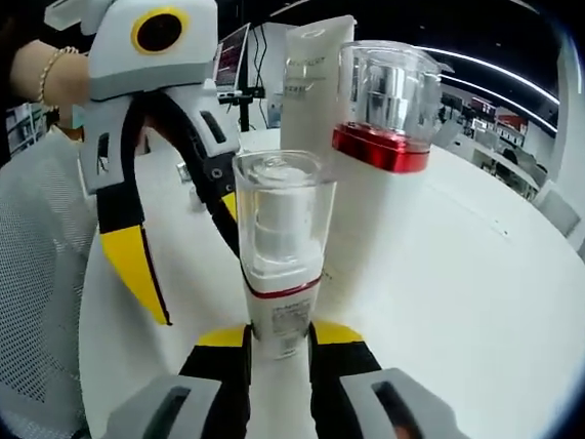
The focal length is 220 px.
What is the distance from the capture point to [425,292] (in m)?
0.17

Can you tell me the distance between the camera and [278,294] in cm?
7.5

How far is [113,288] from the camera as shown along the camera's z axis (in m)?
0.15

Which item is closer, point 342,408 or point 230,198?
point 342,408

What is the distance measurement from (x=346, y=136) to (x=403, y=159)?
0.03 metres

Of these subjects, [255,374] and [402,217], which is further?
[255,374]

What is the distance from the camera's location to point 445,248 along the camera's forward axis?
0.731 feet

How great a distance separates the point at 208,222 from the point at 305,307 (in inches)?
7.65

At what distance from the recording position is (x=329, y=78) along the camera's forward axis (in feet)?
0.30

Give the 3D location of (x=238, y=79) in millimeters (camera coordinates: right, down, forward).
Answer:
(-161, -441, 561)

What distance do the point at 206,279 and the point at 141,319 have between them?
0.228 ft

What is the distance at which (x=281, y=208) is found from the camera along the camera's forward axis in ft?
0.20

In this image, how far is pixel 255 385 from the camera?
0.345ft

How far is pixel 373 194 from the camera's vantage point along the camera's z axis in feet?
0.26

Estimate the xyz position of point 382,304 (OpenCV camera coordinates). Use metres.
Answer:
(0.077, 0.070, 0.162)

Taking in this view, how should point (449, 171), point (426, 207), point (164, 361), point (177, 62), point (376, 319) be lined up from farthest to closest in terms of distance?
point (449, 171) → point (426, 207) → point (376, 319) → point (164, 361) → point (177, 62)

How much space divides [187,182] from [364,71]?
13.27 inches
